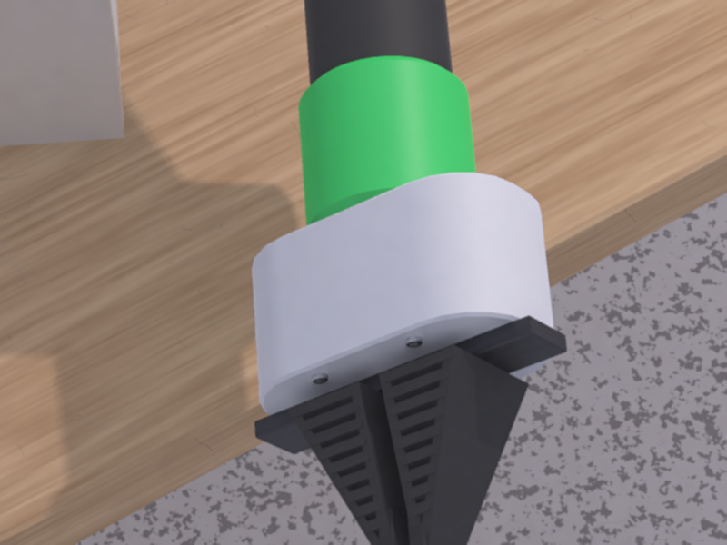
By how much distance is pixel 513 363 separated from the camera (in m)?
0.822

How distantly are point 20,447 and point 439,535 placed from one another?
0.672 ft

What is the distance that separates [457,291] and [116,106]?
0.806ft

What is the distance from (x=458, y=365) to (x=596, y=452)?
42.65 inches

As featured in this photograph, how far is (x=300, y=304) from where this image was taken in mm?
840

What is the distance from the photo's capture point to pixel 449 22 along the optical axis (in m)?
1.063

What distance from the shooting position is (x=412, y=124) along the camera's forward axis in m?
0.849

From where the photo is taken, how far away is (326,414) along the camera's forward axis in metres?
0.831

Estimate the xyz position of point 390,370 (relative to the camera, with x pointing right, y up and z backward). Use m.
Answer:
(0.008, -0.028, -0.820)

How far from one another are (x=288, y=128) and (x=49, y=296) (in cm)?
10.9

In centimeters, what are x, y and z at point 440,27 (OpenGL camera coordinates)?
(2.3, 7.5, -88.1)

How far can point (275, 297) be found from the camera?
848 millimetres

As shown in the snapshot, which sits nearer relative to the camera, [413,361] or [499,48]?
[413,361]

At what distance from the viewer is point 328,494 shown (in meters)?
1.865

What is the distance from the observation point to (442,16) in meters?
0.885

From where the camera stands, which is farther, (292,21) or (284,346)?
(292,21)

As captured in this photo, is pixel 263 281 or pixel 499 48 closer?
pixel 263 281

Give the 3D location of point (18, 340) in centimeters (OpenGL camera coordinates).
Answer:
(-11.8, -2.3, -98.5)

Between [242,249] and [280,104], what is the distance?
64 mm

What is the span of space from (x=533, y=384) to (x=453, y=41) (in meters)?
0.872

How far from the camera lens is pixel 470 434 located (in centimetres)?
81.6
